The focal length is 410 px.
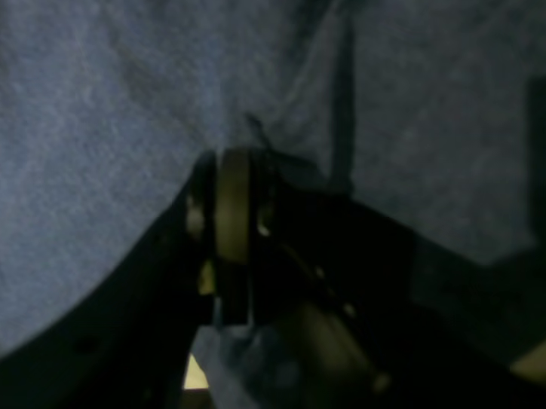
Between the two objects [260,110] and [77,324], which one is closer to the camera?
[77,324]

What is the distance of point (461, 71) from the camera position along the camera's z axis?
0.093 m

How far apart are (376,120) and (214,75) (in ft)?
0.166

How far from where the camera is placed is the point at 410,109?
0.099 metres

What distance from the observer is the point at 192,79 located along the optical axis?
0.412ft

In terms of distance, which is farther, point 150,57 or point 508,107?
point 150,57

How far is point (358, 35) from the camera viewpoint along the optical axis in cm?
9.9

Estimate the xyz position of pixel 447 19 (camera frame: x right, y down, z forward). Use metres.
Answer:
(0.038, -0.041, 0.090)

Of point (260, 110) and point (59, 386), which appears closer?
point (59, 386)

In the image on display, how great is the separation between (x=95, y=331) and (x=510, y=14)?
0.320 feet

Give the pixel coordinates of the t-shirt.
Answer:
(49, 77)

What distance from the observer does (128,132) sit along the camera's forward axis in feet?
0.447

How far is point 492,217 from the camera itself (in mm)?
98

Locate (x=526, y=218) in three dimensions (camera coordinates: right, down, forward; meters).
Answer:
(0.059, 0.003, 0.096)

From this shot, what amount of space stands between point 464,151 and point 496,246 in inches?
0.95

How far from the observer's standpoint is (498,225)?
98 mm

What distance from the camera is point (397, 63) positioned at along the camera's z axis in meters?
0.098
